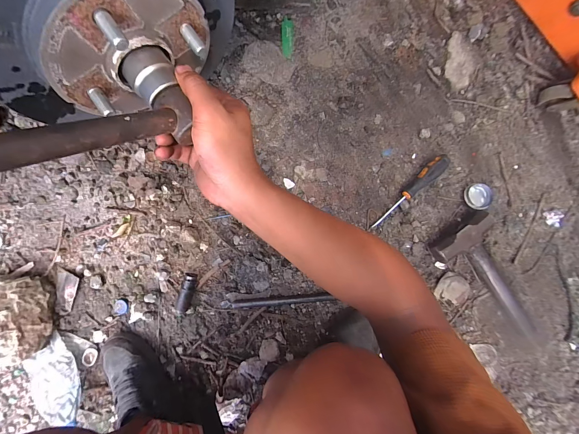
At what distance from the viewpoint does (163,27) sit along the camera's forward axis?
0.233m

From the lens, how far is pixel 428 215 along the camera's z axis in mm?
555

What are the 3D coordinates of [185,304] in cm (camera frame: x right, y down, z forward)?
(-21.8, 18.4, 56.6)

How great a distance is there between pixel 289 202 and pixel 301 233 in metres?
0.032

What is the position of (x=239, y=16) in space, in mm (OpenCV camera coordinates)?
(-100, -403, 543)

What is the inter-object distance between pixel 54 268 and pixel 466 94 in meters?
0.949

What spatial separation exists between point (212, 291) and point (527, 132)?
734 mm

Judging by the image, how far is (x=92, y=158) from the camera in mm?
582

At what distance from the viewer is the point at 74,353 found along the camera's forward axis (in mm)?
588

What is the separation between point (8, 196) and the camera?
59.8 centimetres

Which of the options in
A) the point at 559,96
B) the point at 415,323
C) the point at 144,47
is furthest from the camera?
the point at 559,96

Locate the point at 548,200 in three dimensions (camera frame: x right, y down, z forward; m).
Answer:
(0.530, -0.035, 0.555)

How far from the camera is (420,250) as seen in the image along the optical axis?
556mm

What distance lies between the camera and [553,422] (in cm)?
56.3

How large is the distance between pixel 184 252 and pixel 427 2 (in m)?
0.709

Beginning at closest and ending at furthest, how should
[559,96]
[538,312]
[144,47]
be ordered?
[144,47], [559,96], [538,312]

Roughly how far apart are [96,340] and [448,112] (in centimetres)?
89.2

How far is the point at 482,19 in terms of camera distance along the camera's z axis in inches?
21.13

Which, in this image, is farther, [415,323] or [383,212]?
[383,212]

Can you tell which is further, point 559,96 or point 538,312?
point 538,312

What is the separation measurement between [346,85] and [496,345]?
0.626 m

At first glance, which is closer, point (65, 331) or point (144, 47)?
point (144, 47)

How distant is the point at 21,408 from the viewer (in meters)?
0.605
